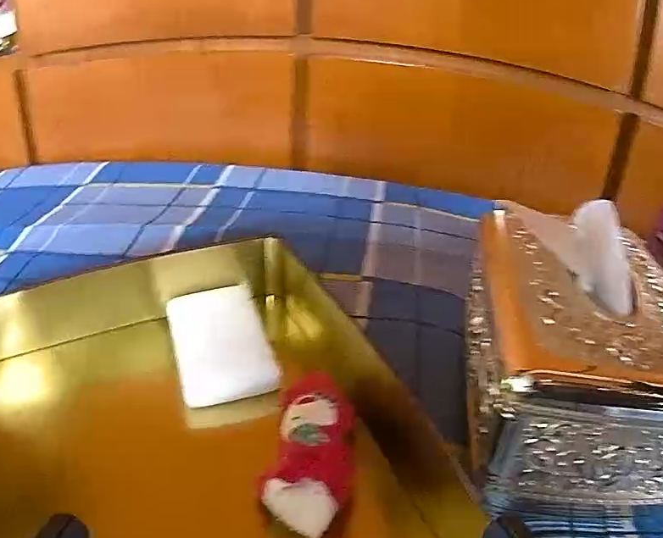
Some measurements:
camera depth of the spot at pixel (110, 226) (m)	0.482
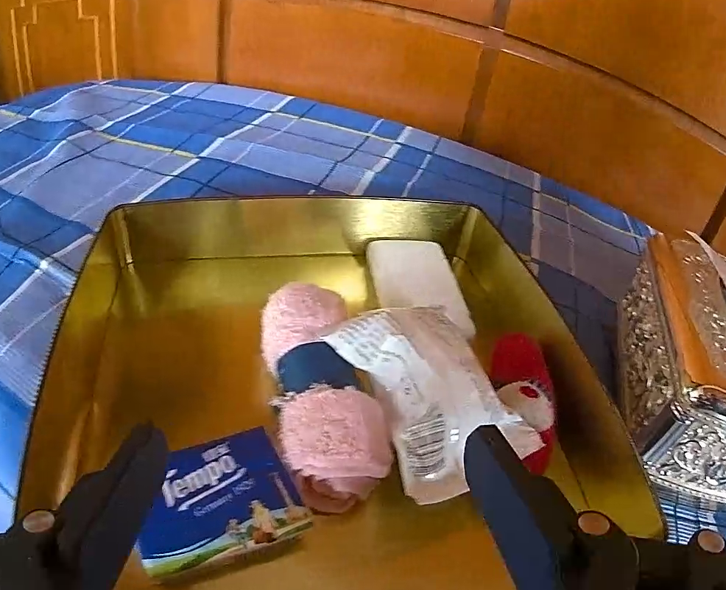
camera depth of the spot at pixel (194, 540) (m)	0.149
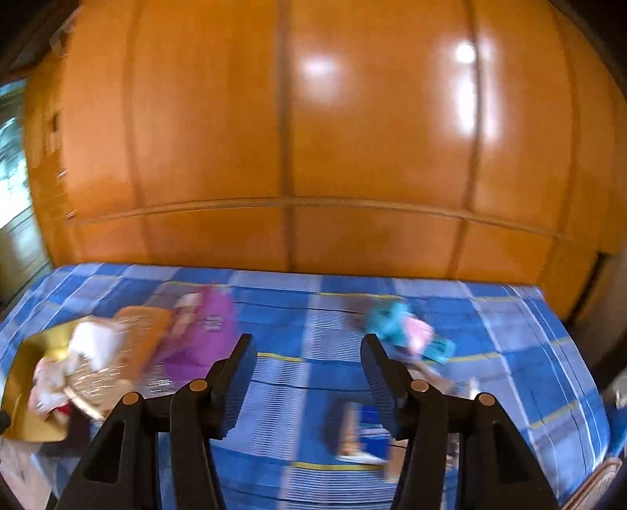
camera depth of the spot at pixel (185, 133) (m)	0.391
